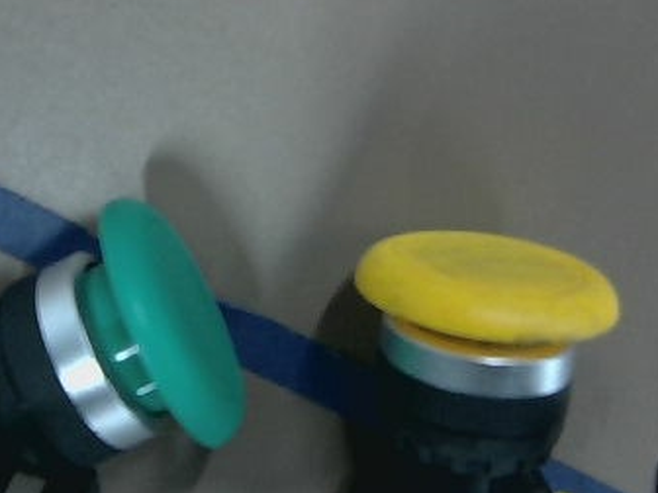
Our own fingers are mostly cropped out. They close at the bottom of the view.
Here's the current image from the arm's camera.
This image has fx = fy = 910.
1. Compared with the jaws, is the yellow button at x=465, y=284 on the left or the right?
right
